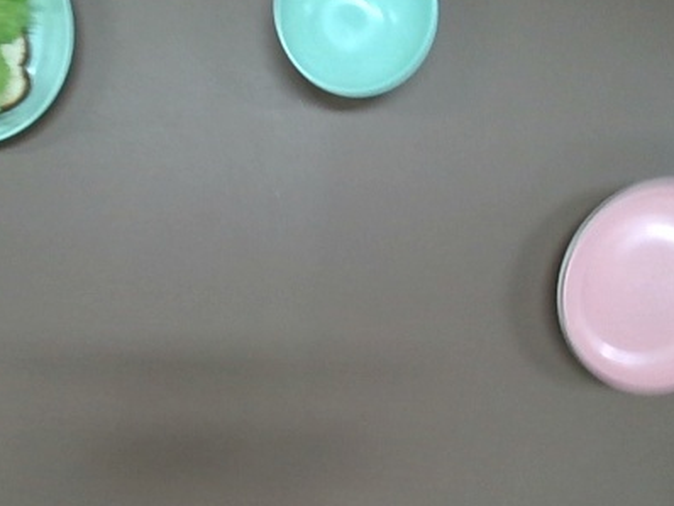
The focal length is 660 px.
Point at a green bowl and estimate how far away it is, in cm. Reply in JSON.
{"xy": [353, 7], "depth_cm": 57.2}
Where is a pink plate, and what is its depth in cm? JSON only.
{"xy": [662, 283], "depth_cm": 63.4}
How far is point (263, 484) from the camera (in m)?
0.672
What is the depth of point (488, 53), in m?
0.596
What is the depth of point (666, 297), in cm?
63.6
